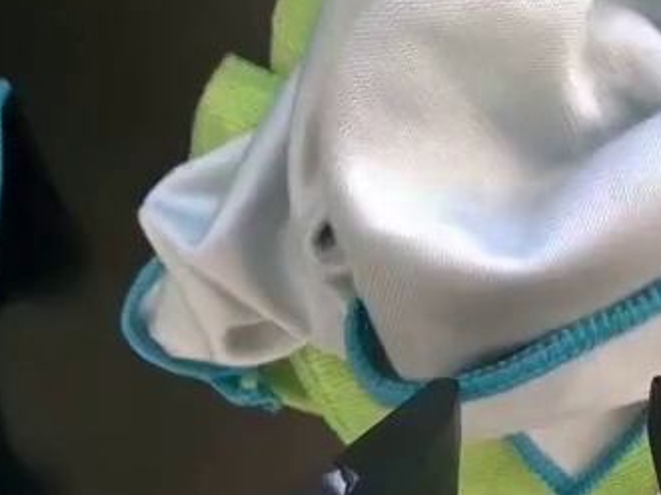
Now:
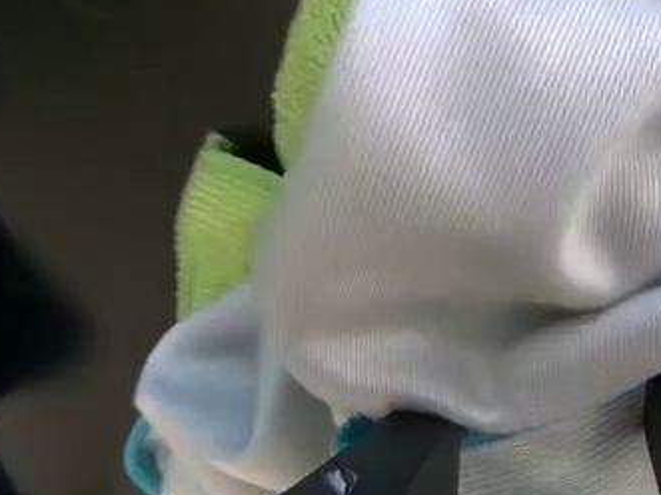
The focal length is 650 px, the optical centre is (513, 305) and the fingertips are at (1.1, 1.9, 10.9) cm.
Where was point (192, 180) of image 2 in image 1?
[213, 80]
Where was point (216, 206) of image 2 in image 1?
[222, 101]
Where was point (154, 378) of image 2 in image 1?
[154, 201]
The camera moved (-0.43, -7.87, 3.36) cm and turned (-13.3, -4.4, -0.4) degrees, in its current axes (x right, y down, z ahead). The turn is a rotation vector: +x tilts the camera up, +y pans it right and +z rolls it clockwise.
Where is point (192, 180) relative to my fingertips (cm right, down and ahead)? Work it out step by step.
In image 1: (213, 80)
Lens distortion: small
Corrected for the turn = (213, 80) rotated by (13.3, 4.4, 0.4) degrees = (243, -98)
Disparity in y = -98 − 180 = -278 px
Pixels from centre = -98 − 305 = -403 px
Depth = (focal length × move down − pixels from centre × move ahead) ÷ disparity = (650 × (-7.87) − (-403) × 3.36) ÷ (-278) = (-5115.5 − (-1354.08)) ÷ (-278) = -3761.42 ÷ (-278) = 13.5 cm
Right of the camera = (x − centre x) × depth ÷ focal length = (192 − 513) × 13.5 ÷ 650 = -6.7 cm
Down from the camera = (y − centre y) × depth ÷ focal length = (180 − 305) × 13.5 ÷ 650 = -2.6 cm
From the fingertips = (right, down, depth) − fingertips = (-6.7, -2.6, 13.5) − (1.1, 1.9, 10.9) = (-7.8, -4.5, 2.6) cm
Would the fingertips close on that exact spot? no
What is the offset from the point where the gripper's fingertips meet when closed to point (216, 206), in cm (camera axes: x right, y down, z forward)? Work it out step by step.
In image 1: (222, 101)
Lens distortion: small
Corrected for the turn = (222, 101) rotated by (13.3, 4.4, 0.4) degrees = (255, -73)
Disparity in y = -73 − 206 = -279 px
Pixels from centre = -73 − 305 = -378 px
Depth = (focal length × move down − pixels from centre × move ahead) ÷ disparity = (650 × (-7.87) − (-378) × 3.36) ÷ (-279) = (-5115.5 − (-1270.08)) ÷ (-279) = -3845.42 ÷ (-279) = 13.8 cm
Right of the camera = (x − centre x) × depth ÷ focal length = (216 − 513) × 13.8 ÷ 650 = -6.3 cm
Down from the camera = (y − centre y) × depth ÷ focal length = (206 − 305) × 13.8 ÷ 650 = -2.1 cm
From the fingertips = (right, down, depth) − fingertips = (-6.3, -2.1, 13.8) − (1.1, 1.9, 10.9) = (-7.4, -4.0, 2.9) cm
Would the fingertips close on that exact spot? no
